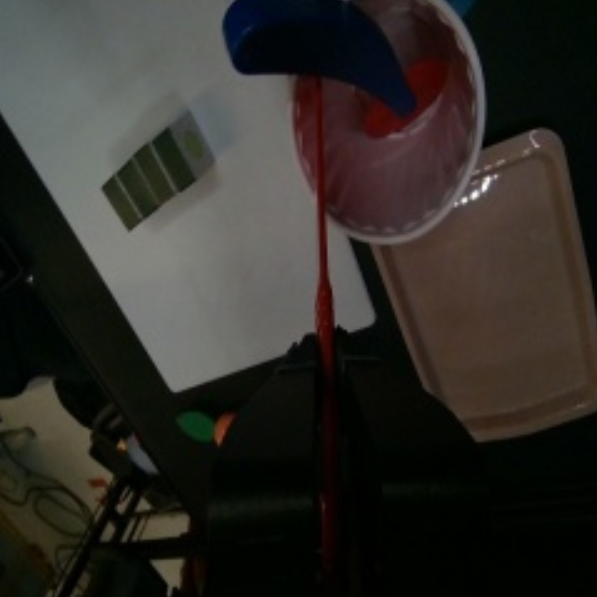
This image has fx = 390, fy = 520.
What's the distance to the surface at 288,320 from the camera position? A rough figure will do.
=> 43 cm
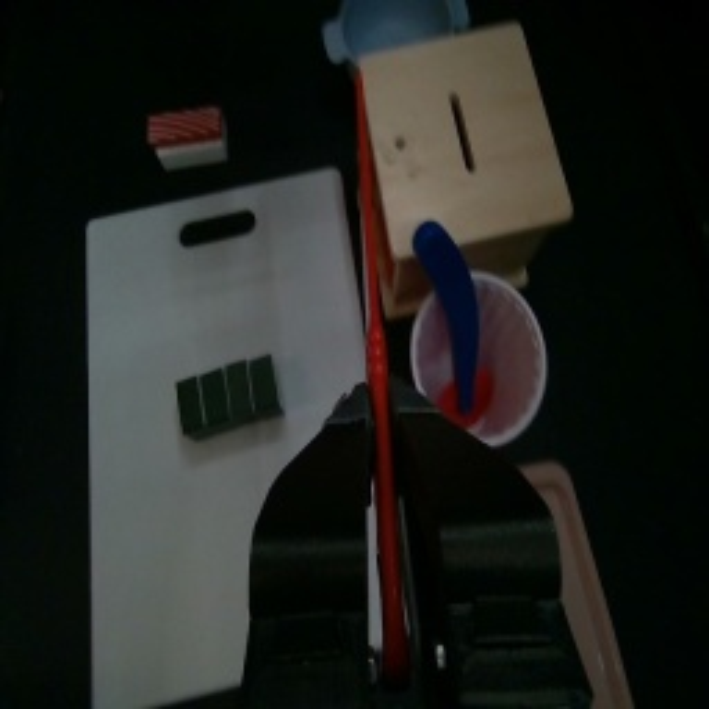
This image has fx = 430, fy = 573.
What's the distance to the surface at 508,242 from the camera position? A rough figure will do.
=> 36 cm
